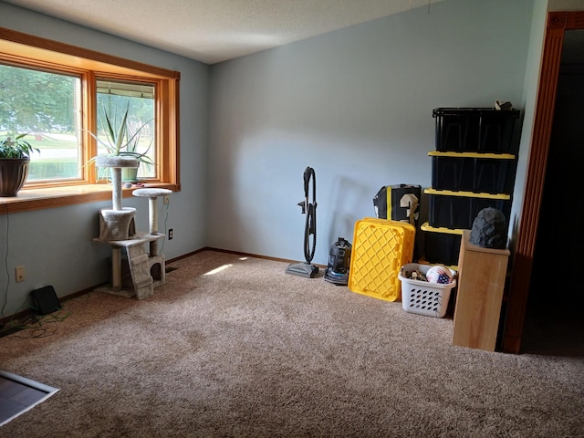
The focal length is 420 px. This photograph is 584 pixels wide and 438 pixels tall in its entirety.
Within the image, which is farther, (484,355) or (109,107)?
(109,107)

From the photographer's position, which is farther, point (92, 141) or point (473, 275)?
point (92, 141)

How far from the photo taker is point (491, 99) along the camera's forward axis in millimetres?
3580

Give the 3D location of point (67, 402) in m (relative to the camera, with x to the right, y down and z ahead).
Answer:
(-1.05, 0.86, 1.98)

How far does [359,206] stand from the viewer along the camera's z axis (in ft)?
13.5

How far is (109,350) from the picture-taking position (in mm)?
2482

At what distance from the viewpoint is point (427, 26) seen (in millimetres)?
3707

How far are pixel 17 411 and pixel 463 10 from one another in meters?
4.11

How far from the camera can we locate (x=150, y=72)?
381cm

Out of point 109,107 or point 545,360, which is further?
point 109,107

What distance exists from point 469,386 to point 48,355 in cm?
232

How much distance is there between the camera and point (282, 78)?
14.1 feet

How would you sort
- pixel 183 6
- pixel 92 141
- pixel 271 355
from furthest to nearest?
pixel 92 141 > pixel 183 6 > pixel 271 355

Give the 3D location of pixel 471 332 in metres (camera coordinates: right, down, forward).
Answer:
(1.13, 0.71, 2.67)

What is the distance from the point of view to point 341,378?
2.28 meters

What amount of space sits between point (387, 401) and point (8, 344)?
2.19m

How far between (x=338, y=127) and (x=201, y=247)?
2049mm

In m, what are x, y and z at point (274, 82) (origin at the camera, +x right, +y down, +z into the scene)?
(-0.18, -1.39, 4.32)

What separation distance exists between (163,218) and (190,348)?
1.93 m

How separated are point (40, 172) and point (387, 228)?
2795 mm

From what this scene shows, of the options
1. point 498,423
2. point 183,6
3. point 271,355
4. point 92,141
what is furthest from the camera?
point 92,141

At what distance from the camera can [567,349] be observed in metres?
2.73

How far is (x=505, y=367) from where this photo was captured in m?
2.47
